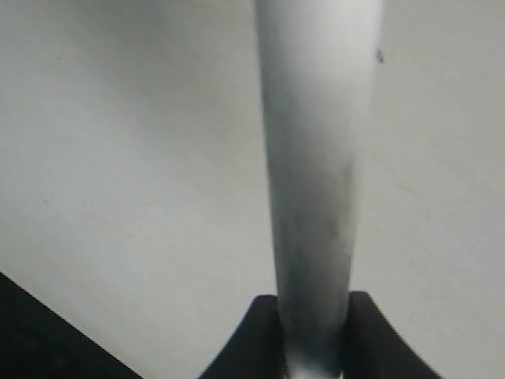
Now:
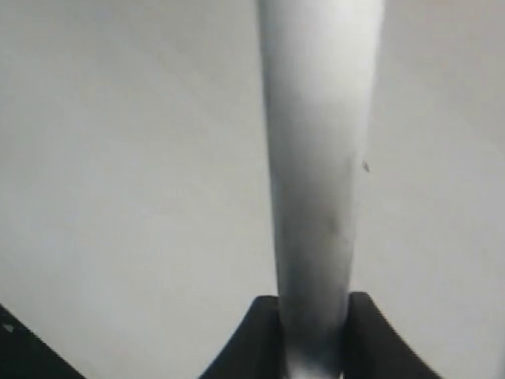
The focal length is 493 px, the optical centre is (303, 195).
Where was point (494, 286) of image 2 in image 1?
out of view
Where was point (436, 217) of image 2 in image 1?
[473, 116]
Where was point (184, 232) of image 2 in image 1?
[160, 159]
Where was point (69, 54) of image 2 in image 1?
out of view
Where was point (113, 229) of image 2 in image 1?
[79, 160]
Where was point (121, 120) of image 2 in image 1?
[66, 21]
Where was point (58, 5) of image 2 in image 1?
out of view
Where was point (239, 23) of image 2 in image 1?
out of view
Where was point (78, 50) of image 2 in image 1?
out of view
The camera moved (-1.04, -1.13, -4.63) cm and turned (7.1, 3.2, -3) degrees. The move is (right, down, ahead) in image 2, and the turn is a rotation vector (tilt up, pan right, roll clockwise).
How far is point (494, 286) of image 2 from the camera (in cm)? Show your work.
Same point in image 1: out of view, so can't triangulate
Depth ~ 20.3 cm
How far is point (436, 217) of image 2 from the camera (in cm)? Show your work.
Same point in image 1: (473, 116)
Lens distortion: small
Without the rotation = (473, 116) rotated by (-7.1, -3.2, 3) degrees = (443, 187)
Disparity in y = 187 - 217 = -30 px
Pixels from centre = 187 - 195 = -8 px
Depth = (focal length * move down - pixels from centre * move ahead) / disparity = (493 * (-1.13) - (-8) * (-4.63)) / (-30) = (-557.09 - 37.04) / (-30) = -594.13 / (-30) = 19.8 cm
